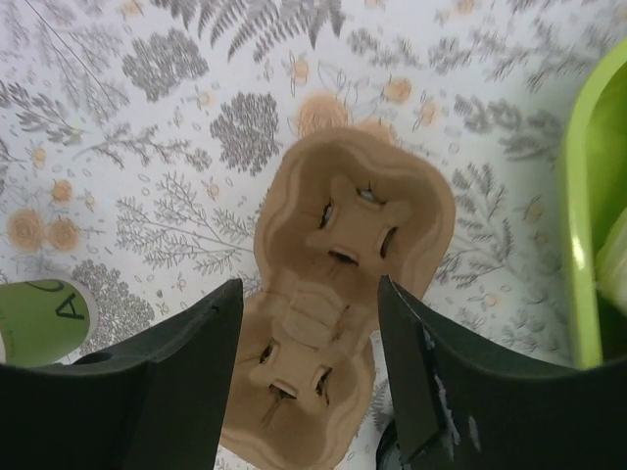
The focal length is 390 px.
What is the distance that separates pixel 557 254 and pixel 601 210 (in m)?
0.038

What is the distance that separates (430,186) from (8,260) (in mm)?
382

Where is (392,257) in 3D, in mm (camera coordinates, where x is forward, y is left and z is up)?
(242, -49, -11)

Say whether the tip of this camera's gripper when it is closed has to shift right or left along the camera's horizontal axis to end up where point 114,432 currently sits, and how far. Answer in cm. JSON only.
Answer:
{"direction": "left", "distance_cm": 2.9}

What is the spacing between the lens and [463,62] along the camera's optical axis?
0.262 meters

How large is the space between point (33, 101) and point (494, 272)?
406mm

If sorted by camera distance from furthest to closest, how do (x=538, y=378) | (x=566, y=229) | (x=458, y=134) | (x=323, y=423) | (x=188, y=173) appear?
(x=188, y=173), (x=458, y=134), (x=323, y=423), (x=566, y=229), (x=538, y=378)

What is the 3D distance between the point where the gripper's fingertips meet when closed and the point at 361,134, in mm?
103

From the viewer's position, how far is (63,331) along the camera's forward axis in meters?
0.298

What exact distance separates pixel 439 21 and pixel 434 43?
0.050 feet

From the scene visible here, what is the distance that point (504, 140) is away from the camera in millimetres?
262

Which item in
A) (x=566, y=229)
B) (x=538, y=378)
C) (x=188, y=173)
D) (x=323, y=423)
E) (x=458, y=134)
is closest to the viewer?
(x=538, y=378)

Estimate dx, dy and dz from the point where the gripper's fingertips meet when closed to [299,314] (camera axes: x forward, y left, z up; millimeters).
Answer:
(78, 7, -25)

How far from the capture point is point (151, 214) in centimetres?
32.1

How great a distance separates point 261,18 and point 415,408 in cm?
29.1

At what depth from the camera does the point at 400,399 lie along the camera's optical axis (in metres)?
0.114

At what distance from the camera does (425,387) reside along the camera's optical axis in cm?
8.8

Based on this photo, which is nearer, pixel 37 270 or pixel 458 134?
pixel 458 134

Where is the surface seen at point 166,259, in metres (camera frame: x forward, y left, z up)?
(0.322, 0.124, -0.017)

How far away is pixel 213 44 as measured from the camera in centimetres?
29.7

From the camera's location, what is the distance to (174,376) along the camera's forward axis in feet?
0.257

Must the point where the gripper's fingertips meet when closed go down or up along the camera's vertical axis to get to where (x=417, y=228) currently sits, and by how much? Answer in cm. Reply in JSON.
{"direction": "up", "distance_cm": 2.5}

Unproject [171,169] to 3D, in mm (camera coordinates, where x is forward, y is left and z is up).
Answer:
(314, 116, 57)

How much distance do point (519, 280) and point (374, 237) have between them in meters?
0.109

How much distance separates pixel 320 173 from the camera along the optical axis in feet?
0.778

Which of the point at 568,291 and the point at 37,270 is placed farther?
the point at 37,270
